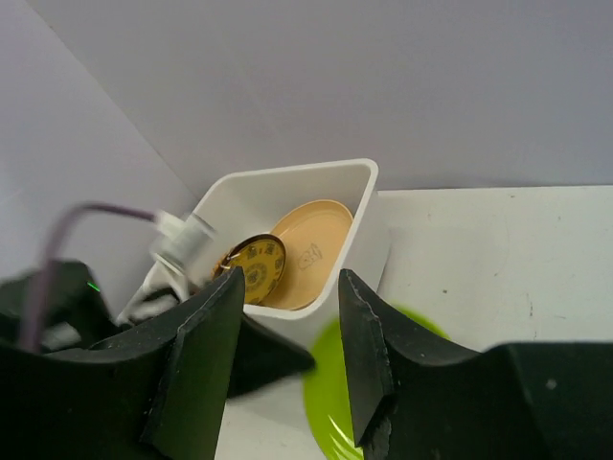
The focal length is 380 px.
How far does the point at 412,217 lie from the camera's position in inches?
26.38

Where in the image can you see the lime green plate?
[330, 393]

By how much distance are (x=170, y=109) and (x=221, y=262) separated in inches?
15.97

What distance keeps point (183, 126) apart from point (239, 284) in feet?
2.68

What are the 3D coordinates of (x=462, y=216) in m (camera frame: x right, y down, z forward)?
(0.259, -0.033, 0.623)

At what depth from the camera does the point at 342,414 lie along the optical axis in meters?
0.32

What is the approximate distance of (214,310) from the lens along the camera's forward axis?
102 millimetres

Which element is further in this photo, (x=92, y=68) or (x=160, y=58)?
(x=92, y=68)

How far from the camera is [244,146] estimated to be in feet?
2.74

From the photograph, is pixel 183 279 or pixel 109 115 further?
pixel 109 115

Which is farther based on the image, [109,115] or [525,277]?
[109,115]

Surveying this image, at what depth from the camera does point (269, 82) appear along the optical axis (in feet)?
2.20

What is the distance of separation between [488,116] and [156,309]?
1.699 feet

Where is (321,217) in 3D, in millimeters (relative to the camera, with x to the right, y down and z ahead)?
(24, -31, 629)

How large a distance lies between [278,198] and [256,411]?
0.36m

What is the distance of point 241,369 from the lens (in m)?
0.32

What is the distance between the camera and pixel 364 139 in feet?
2.24

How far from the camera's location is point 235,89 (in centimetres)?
71.7
